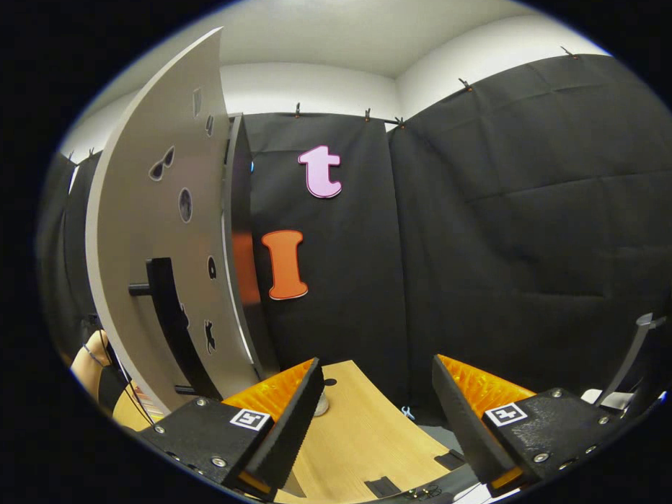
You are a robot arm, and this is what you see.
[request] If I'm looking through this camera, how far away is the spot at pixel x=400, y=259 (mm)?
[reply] Looks like 1193 mm.
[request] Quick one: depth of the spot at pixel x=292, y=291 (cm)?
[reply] Looks like 103.8 cm.
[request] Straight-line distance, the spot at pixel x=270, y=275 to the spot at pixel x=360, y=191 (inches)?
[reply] I get 25.5 in.
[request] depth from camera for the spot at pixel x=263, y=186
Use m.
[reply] Around 1.036 m.
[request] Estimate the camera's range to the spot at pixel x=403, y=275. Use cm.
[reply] The spot at pixel x=403, y=275 sits about 119.9 cm away.
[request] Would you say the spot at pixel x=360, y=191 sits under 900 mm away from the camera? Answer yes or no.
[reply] No.
